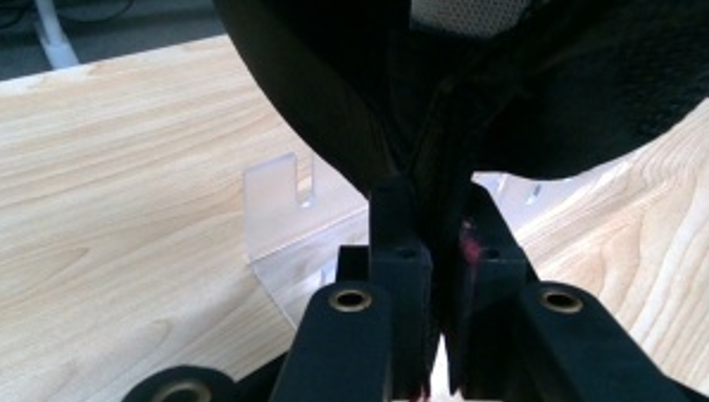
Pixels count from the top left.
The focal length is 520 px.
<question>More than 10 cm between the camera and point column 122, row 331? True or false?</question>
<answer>True.</answer>
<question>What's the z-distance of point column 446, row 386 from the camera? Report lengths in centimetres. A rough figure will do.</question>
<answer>25 cm.</answer>
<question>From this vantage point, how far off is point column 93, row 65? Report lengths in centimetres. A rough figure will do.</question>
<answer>39 cm.</answer>
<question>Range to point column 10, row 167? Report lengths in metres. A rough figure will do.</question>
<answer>0.31 m.</answer>
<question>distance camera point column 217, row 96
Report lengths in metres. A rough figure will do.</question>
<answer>0.38 m.</answer>
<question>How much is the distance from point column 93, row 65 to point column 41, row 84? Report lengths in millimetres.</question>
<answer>39 mm.</answer>
